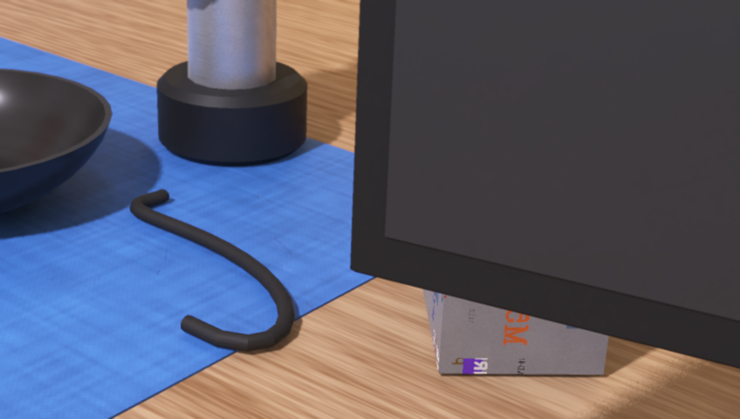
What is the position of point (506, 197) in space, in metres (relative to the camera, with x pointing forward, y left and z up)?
(0.277, -0.030, 0.003)

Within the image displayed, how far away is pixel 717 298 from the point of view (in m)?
0.26

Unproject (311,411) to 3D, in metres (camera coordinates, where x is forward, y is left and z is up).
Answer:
(0.410, 0.019, -0.066)

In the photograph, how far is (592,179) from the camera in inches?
10.48

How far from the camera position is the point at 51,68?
72.8 centimetres

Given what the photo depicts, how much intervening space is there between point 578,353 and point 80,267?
199 millimetres

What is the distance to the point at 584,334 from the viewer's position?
0.43 metres

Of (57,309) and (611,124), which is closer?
(611,124)

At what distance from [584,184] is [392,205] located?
0.154 ft

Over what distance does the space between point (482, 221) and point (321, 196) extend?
0.961 ft

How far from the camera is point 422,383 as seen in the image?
1.405ft

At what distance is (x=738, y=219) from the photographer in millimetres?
255

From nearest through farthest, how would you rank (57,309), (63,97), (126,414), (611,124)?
(611,124) < (126,414) < (57,309) < (63,97)

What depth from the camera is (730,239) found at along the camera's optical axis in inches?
10.13

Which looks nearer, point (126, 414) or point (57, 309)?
point (126, 414)

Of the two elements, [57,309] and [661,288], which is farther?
[57,309]

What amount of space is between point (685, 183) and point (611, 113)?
2.1cm

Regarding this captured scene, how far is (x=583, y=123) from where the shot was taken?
26.3cm

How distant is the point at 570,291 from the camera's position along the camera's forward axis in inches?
10.96

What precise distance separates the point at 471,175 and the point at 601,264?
0.03 meters

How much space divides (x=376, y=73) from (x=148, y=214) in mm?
271

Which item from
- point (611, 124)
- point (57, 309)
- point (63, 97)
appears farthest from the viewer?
point (63, 97)

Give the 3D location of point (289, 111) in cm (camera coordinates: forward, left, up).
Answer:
(59.9, 3.9, 4.7)
